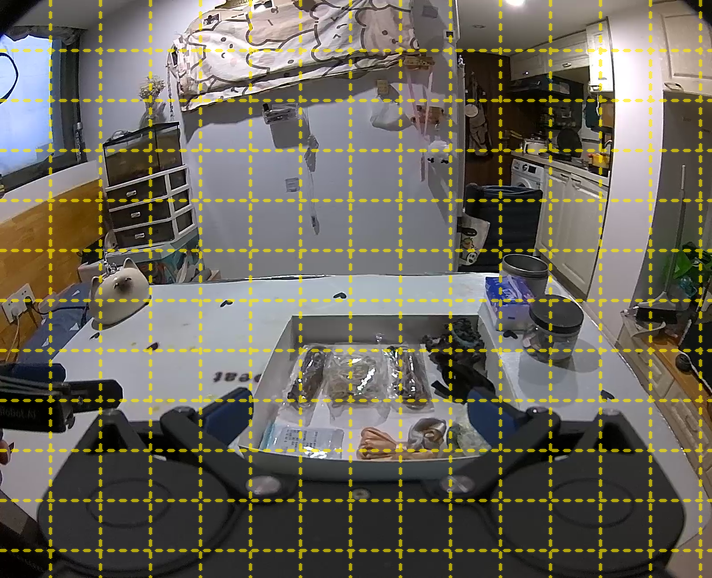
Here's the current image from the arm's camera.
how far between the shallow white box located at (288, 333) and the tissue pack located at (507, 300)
38.4 cm.
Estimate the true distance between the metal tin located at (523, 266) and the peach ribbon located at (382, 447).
55.1 cm.
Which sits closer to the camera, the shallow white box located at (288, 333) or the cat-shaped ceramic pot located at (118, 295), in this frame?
The shallow white box.
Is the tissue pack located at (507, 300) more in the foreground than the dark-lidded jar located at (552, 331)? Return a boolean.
False
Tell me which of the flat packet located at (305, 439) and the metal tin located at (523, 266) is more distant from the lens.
The metal tin.
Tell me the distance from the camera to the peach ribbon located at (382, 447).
34.2 cm.
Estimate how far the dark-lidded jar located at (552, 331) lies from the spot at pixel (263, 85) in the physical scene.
123.9 cm.
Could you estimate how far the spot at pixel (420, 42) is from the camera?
92.4 cm.
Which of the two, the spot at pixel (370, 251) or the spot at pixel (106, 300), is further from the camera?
The spot at pixel (370, 251).
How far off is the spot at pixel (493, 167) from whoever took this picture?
303.6 cm.
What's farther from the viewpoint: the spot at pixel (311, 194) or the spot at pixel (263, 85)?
The spot at pixel (311, 194).
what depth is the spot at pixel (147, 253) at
108.8 cm.
